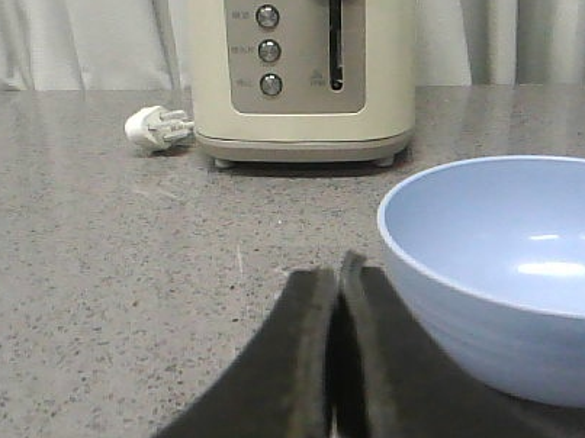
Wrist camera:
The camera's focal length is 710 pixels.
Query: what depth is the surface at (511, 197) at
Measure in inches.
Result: 12.4 in
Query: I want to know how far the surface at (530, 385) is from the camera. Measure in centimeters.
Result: 22.1 cm
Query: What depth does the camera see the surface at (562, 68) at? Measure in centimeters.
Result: 67.7 cm
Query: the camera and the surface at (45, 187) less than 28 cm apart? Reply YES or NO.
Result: NO
